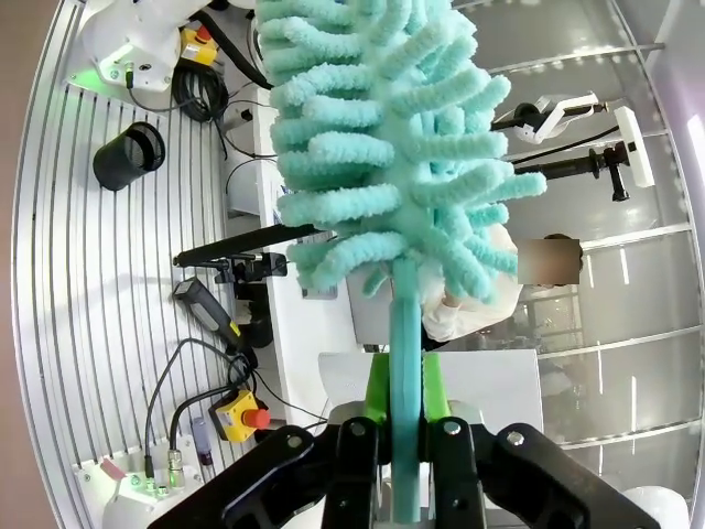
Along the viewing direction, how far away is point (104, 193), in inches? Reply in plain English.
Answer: The camera sees point (104, 193) at a depth of 21.7 inches.
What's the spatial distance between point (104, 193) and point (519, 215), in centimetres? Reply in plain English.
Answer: Point (519, 215) lies at a distance from point (104, 193) of about 238.5 centimetres.
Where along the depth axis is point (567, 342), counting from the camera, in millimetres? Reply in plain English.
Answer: The z-distance from the camera to point (567, 342) is 2289 millimetres.
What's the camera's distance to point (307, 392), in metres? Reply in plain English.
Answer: From where the picture was taken, point (307, 392) is about 0.804 metres away.
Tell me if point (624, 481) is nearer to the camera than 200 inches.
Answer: Yes
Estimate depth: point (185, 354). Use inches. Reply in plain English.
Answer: Point (185, 354) is at a depth of 25.9 inches.
